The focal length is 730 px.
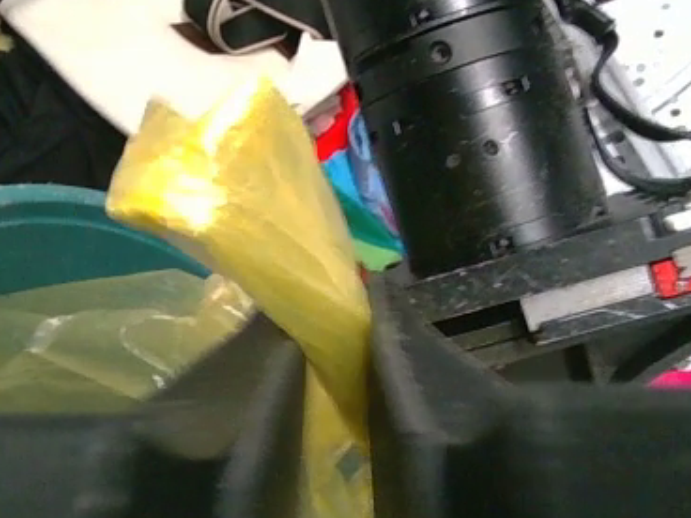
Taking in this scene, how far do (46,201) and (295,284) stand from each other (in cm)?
13.2

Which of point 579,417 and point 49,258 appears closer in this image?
point 579,417

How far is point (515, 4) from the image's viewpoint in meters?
0.18

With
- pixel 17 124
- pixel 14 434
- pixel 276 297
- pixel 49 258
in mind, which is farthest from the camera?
pixel 17 124

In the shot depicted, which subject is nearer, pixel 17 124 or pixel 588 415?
pixel 588 415

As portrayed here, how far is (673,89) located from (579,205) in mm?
582

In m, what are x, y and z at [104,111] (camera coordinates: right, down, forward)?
(-0.188, -0.115, 0.559)

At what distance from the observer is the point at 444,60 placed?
182 mm

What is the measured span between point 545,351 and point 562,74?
0.07m

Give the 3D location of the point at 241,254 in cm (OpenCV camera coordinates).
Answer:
(-1.4, -0.1, 9.6)

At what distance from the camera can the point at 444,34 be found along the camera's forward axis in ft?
0.59

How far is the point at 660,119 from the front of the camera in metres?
0.69

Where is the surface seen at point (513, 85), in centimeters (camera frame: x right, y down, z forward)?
(4.2, -4.4, 18.2)

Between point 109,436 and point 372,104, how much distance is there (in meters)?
0.17

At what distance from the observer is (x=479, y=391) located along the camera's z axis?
0.284 feet

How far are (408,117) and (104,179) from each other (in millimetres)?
435

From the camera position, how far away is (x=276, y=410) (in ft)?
0.28

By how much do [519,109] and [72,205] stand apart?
13.3 cm

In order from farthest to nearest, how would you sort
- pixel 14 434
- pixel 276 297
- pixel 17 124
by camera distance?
pixel 17 124 → pixel 276 297 → pixel 14 434

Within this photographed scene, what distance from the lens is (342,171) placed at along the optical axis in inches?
25.46

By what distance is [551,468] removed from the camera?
1.34 inches

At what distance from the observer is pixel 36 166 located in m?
0.53

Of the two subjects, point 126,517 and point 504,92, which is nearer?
point 126,517
